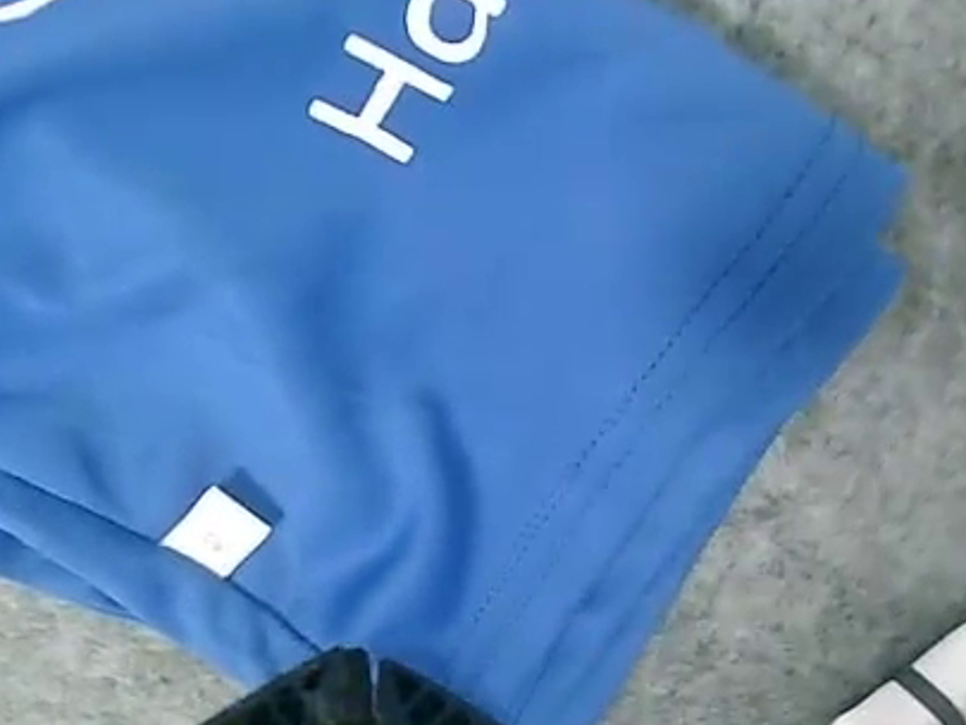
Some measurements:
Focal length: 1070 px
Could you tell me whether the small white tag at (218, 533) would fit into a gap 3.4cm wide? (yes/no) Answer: yes
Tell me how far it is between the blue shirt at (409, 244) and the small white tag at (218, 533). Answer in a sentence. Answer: The estimated distance from the small white tag at (218, 533) to the blue shirt at (409, 244) is 6.8cm.
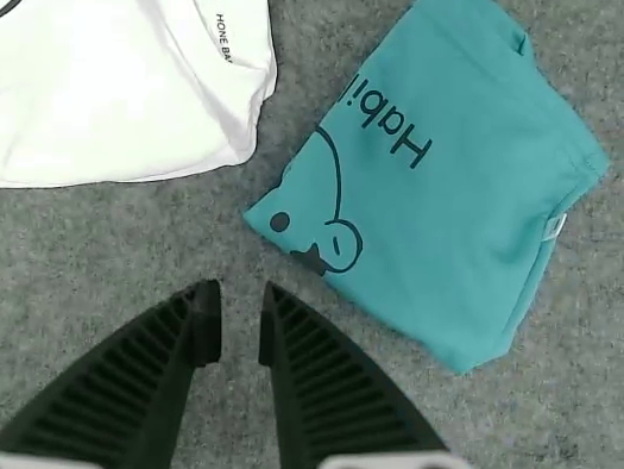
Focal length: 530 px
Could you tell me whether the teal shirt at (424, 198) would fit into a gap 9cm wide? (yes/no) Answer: no
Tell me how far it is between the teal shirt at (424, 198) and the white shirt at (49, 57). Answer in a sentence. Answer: The estimated distance from the white shirt at (49, 57) to the teal shirt at (424, 198) is 20.7cm.
